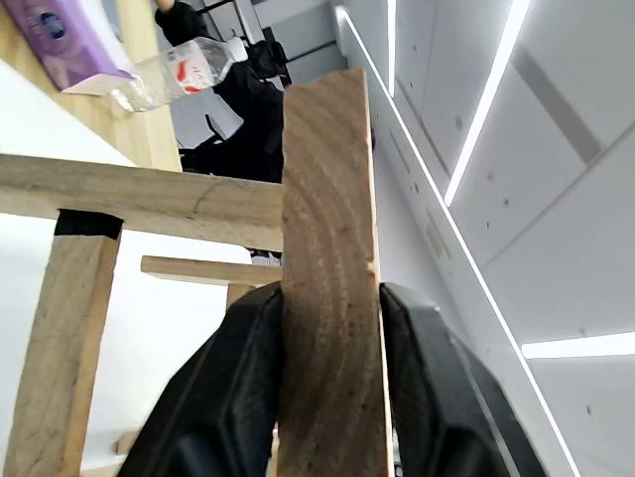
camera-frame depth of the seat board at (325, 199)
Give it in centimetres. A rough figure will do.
I'd estimate 10 centimetres.
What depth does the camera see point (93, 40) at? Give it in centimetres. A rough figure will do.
Its depth is about 38 centimetres.
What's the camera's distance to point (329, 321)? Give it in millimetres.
Estimated at 85 millimetres.
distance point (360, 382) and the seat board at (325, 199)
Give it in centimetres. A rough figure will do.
~6 centimetres
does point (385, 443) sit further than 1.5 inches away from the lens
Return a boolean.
True
